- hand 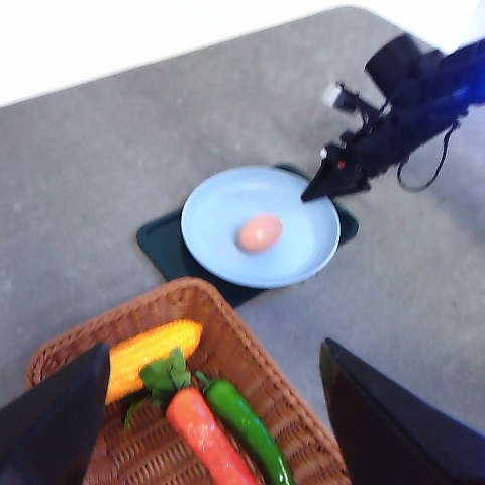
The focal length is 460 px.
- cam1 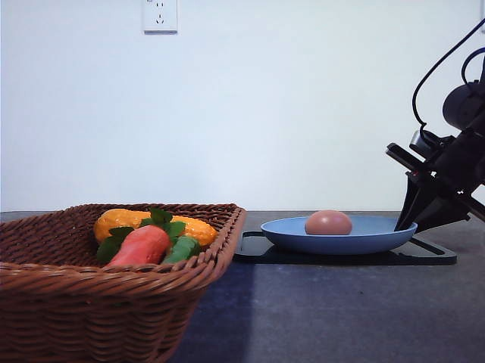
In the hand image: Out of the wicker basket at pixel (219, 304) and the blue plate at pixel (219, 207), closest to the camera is the wicker basket.
